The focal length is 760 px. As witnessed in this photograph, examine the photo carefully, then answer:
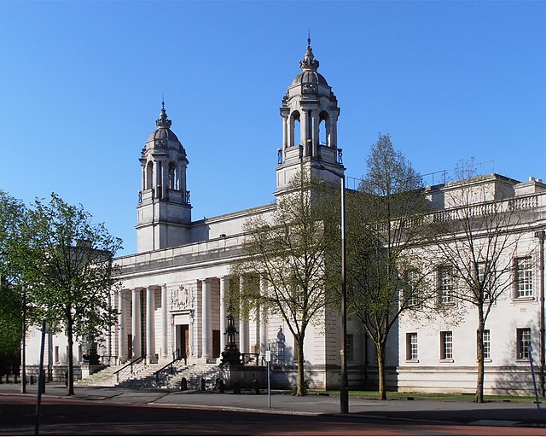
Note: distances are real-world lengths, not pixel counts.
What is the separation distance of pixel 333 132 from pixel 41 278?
29.6 meters

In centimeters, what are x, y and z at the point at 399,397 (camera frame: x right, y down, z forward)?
(733, 1034, 4397)

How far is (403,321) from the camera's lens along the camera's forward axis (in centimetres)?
5344

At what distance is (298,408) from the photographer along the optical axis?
35.6 metres

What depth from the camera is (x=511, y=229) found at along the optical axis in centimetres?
4544

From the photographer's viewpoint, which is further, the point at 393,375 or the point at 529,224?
the point at 393,375

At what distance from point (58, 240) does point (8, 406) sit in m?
18.9

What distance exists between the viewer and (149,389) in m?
58.5

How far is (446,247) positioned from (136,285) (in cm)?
4047

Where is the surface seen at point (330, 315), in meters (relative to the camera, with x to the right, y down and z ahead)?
(4.30, 7.23, 56.75)

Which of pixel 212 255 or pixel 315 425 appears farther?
pixel 212 255

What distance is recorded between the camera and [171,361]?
6844 cm

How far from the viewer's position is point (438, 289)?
44.0 meters

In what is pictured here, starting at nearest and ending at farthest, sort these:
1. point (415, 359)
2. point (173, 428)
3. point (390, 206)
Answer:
point (173, 428)
point (390, 206)
point (415, 359)

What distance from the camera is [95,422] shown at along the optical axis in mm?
28141

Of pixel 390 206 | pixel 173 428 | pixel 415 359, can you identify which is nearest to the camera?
pixel 173 428

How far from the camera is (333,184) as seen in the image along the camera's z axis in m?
52.7

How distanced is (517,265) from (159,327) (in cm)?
4134

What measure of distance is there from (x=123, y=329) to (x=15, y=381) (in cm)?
1261

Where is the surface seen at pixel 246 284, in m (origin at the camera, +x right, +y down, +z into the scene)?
(-1.82, 4.62, 53.12)

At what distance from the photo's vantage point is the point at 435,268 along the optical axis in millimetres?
44000

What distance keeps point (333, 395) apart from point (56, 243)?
23.5m

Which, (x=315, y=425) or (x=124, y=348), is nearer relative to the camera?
(x=315, y=425)
